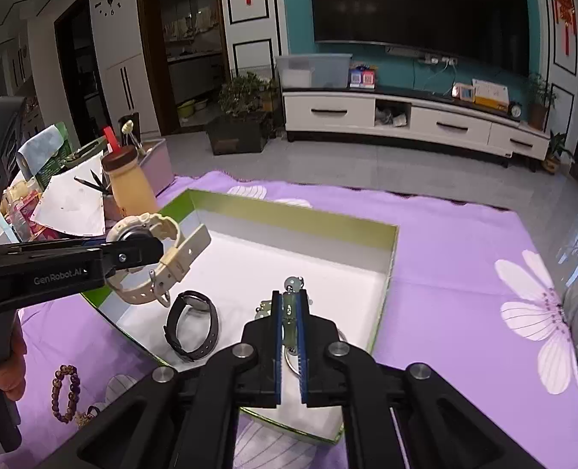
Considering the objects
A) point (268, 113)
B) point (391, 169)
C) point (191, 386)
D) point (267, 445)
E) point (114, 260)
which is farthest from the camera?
point (268, 113)

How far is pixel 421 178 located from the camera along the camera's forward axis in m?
1.342

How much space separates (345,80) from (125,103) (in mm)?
2323

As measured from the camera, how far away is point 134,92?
6.899ft

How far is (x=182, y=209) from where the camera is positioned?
0.341m

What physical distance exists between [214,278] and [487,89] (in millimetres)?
2173

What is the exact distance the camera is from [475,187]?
1246 mm

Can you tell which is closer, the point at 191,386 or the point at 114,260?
the point at 191,386

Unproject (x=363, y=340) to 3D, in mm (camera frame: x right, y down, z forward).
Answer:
(71, 102, 230)

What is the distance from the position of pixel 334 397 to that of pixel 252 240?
299mm

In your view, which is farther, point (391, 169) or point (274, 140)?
point (274, 140)

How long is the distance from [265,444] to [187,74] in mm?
3486

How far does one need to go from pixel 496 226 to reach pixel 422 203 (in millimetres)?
140

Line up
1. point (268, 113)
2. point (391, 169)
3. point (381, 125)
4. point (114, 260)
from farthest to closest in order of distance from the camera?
point (268, 113) → point (381, 125) → point (391, 169) → point (114, 260)

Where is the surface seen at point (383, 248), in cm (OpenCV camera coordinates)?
(10.0, 1.5, 26.8)

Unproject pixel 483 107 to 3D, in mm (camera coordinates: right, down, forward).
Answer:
(1326, -861, 1276)

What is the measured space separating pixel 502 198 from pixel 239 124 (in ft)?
5.643

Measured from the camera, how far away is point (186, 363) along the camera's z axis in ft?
0.735

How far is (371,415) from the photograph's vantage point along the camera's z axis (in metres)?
0.045

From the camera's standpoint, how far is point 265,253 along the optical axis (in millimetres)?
336

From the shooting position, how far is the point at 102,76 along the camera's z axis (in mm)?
2004

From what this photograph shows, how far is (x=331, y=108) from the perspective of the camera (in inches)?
61.29

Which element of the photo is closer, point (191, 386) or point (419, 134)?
point (191, 386)
